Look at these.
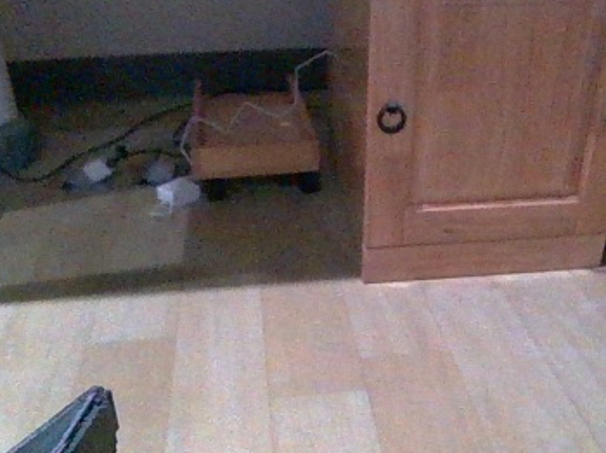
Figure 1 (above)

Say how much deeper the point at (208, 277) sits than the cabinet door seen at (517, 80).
17.8 cm

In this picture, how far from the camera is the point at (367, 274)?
109.8 cm

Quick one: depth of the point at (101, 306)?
109.0 cm

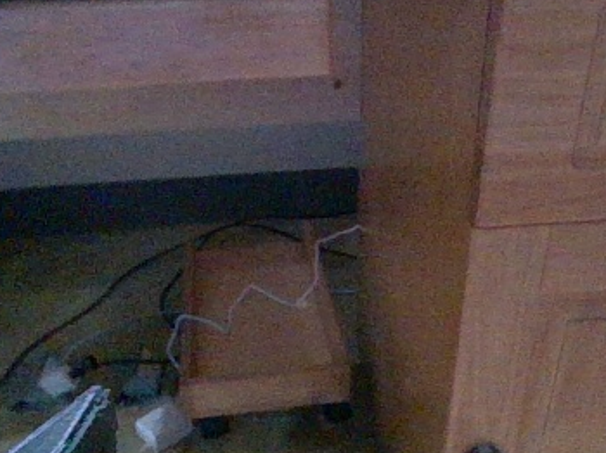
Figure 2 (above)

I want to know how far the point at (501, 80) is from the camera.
43.8 cm

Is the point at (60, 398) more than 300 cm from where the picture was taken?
No

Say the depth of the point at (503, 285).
52.4 cm

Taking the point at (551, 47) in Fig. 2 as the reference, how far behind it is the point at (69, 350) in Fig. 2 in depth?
81.7 cm

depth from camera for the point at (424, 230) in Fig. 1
106.4 cm

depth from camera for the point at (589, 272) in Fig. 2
52.3 cm

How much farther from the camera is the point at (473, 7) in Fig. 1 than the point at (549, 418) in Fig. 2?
32.7 cm

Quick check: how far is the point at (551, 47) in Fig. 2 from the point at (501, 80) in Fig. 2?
3.6 cm

